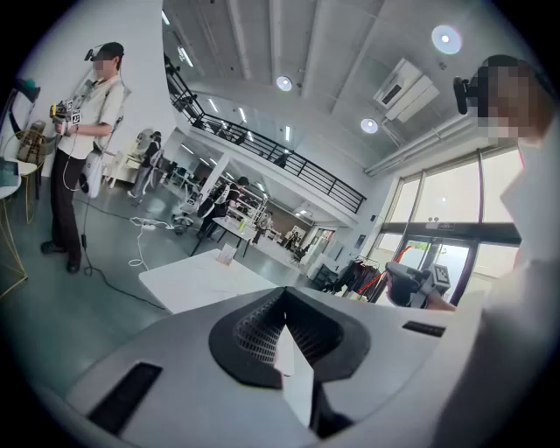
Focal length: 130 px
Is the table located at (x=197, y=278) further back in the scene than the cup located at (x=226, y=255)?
No.

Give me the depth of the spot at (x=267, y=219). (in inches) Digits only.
228.9

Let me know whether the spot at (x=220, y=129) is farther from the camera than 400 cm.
Yes.

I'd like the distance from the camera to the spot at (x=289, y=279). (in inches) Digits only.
138.1

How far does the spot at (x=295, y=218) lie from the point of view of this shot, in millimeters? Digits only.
6175

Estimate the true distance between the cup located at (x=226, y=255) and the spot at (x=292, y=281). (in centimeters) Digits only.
305.2

